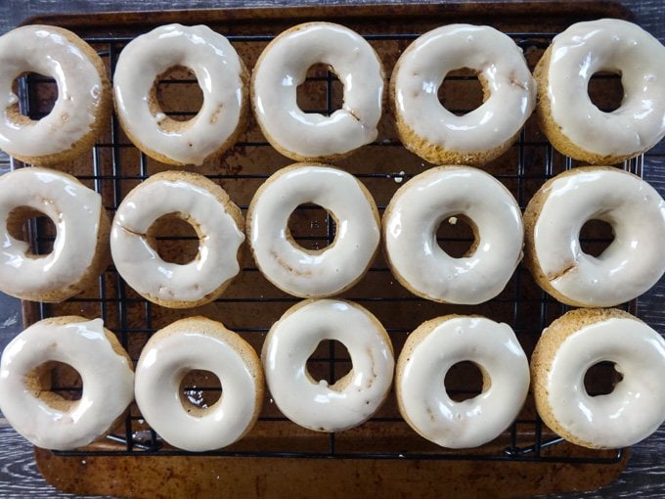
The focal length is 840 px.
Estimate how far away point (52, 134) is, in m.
0.475
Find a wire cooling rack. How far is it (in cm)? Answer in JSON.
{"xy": [316, 232], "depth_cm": 51.8}
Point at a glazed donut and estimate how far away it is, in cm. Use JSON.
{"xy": [476, 123], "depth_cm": 46.7}
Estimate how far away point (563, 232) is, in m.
0.463
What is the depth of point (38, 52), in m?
0.475
